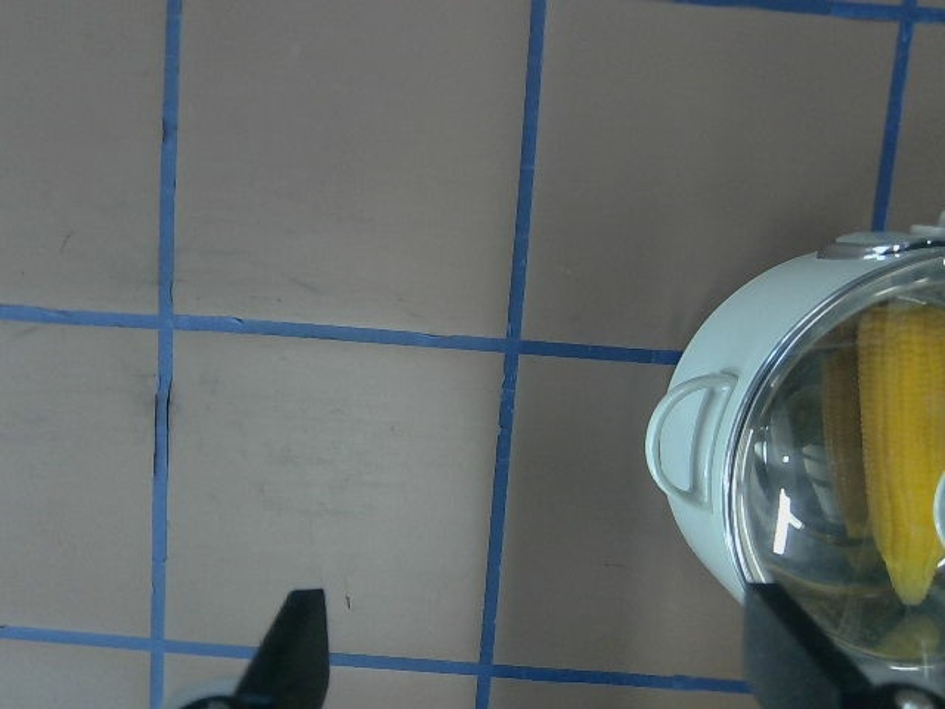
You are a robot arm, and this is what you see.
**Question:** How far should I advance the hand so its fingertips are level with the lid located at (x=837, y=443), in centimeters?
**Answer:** 27.5

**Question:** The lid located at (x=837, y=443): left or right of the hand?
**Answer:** right

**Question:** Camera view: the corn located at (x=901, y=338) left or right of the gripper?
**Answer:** right

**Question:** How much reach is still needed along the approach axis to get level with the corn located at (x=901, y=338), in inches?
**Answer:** 8.8

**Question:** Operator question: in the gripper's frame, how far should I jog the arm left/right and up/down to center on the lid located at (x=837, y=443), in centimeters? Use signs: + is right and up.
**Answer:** (21.9, -2.8)

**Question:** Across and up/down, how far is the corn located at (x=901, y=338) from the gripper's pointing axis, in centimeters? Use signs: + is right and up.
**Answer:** (22.4, 4.4)

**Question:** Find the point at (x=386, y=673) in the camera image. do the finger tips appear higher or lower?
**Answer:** higher

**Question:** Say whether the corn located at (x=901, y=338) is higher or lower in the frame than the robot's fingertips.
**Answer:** higher

